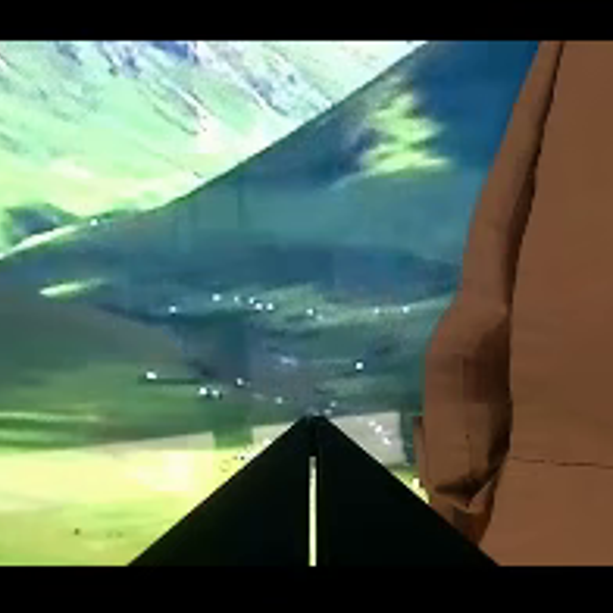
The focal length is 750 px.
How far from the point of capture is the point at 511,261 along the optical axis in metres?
0.270

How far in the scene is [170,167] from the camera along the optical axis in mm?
245

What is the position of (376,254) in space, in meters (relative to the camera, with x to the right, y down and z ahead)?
(0.025, -0.018, 0.265)

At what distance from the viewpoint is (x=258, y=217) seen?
256 mm

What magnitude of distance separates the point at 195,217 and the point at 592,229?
141 millimetres

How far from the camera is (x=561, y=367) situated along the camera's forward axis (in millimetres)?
275

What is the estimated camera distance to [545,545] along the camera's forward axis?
0.279 m

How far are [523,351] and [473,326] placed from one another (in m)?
0.020

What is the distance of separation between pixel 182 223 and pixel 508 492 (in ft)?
0.491

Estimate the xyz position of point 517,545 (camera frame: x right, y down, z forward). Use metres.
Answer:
(0.078, 0.088, 0.277)

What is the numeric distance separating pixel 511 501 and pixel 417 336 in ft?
0.225

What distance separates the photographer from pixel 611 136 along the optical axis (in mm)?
262

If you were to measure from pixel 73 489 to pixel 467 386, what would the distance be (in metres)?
0.155

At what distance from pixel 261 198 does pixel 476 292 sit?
0.279 feet

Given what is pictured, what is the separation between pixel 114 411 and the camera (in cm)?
27.9

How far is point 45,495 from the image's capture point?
288mm

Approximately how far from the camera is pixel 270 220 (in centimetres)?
25.7

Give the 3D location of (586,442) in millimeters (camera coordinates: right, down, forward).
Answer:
(103, 50, 277)
